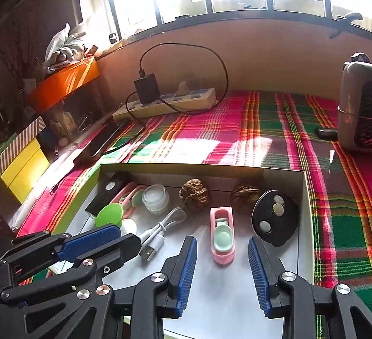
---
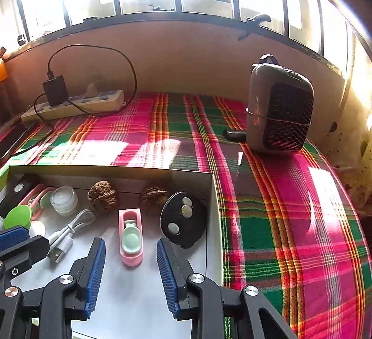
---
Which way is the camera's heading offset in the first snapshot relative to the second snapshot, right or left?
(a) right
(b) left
(b)
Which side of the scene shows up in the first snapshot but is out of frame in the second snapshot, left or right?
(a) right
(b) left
(b)
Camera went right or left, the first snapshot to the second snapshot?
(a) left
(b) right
(b)
